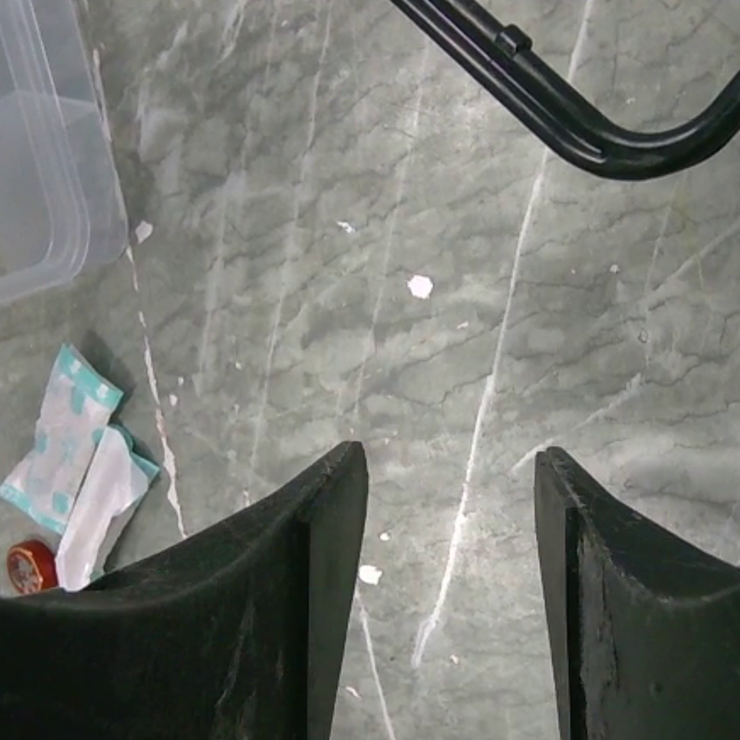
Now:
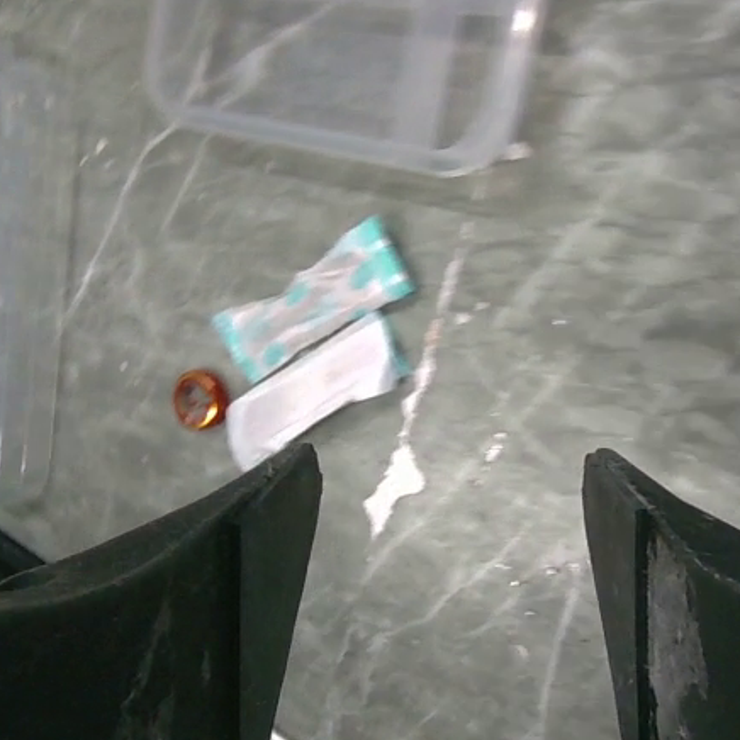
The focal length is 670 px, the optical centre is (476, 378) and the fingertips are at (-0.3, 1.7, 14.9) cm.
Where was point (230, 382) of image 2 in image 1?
[48, 541]
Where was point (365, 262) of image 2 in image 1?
[74, 385]
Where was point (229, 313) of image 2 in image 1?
[9, 481]
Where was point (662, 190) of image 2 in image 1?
[255, 206]
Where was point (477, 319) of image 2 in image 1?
[184, 394]
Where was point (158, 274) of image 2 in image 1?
out of view
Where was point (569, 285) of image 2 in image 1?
[231, 329]
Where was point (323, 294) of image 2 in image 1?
[60, 431]
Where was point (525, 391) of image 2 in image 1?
[244, 441]
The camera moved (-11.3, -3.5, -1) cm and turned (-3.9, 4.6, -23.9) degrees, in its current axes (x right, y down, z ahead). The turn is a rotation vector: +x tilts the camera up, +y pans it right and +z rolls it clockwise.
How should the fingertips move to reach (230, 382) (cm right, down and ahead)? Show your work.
Match in image 1: (48, 541)
Lens distortion: small
Without the rotation = (48, 541) rotated by (3.9, -4.6, 23.9) degrees = (-51, 295)
Disparity in x = -51 - 230 = -281 px
Pixels from centre = -51 - 476 = -527 px
Depth = (focal length * move right - pixels from centre * move ahead) / disparity = (670 * (-11.3) - (-527) * (-1)) / (-281) = (-7571 - 527) / (-281) = -8098 / (-281) = 28.8 cm
Right of the camera = (x - centre x) * depth / focal length = (230 - 476) * 28.8 / 670 = -10.6 cm
Down from the camera = (y - centre y) * depth / focal length = (382 - 378) * 28.8 / 670 = 0.2 cm
Offset = (right, down, depth) - fingertips = (-10.6, 0.2, 28.8) - (-0.3, 1.7, 14.9) = (-10.3, -1.5, 13.9) cm
Would closing now pinch that exact spot? no
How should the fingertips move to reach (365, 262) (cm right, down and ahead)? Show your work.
Match in image 1: (74, 385)
Lens distortion: small
Without the rotation = (74, 385) rotated by (3.9, -4.6, 23.9) degrees = (38, 154)
Disparity in x = 38 - 365 = -327 px
Pixels from centre = 38 - 476 = -438 px
Depth = (focal length * move right - pixels from centre * move ahead) / disparity = (670 * (-11.3) - (-438) * (-1)) / (-327) = (-7571 - 438) / (-327) = -8009 / (-327) = 24.5 cm
Right of the camera = (x - centre x) * depth / focal length = (365 - 476) * 24.5 / 670 = -4.1 cm
Down from the camera = (y - centre y) * depth / focal length = (262 - 378) * 24.5 / 670 = -4.2 cm
Offset = (right, down, depth) - fingertips = (-4.1, -4.2, 24.5) - (-0.3, 1.7, 14.9) = (-3.8, -5.9, 9.6) cm
Would closing now pinch that exact spot? no
